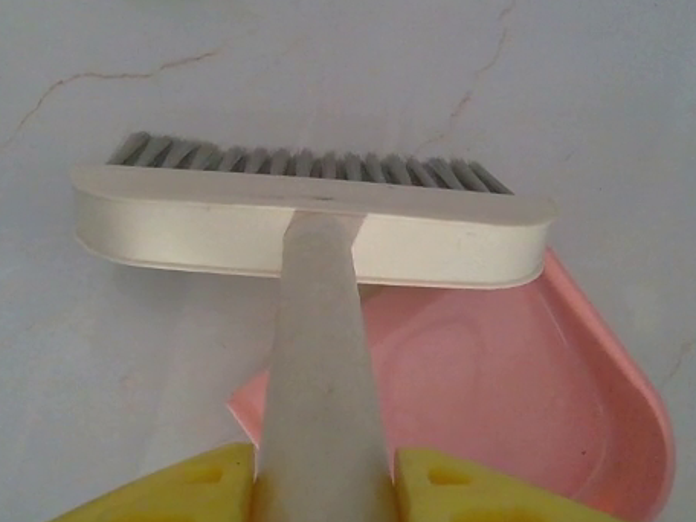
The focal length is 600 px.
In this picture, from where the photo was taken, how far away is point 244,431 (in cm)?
24.4

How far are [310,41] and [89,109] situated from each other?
10.6 centimetres

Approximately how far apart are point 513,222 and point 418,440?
125 millimetres

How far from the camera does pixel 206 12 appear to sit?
0.272 m

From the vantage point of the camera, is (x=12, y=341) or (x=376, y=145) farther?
(x=376, y=145)

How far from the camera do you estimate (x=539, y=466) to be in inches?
10.77

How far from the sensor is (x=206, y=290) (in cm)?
25.1

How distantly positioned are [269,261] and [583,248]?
0.608ft

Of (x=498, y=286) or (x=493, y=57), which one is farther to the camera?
(x=493, y=57)

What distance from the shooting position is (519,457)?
0.896 ft

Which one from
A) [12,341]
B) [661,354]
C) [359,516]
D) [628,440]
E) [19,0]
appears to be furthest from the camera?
[661,354]

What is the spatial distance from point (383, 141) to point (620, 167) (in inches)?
5.03

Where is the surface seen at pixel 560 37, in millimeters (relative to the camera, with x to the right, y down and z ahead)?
(112, -118, 319)

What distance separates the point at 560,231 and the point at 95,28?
23.6 cm

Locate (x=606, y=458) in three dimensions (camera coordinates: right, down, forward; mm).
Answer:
(118, 90, 279)

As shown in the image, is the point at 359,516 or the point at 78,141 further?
the point at 78,141

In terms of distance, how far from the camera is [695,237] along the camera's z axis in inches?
12.55

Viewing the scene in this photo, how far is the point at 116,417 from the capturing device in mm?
234

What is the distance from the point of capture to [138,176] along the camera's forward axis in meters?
0.182

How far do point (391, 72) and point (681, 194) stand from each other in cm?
16.7

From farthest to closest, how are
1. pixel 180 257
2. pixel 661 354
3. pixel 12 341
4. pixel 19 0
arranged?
pixel 661 354 → pixel 19 0 → pixel 12 341 → pixel 180 257

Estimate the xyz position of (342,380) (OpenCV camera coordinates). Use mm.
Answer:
(-1, 21, 105)

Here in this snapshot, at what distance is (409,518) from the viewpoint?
7.6 centimetres
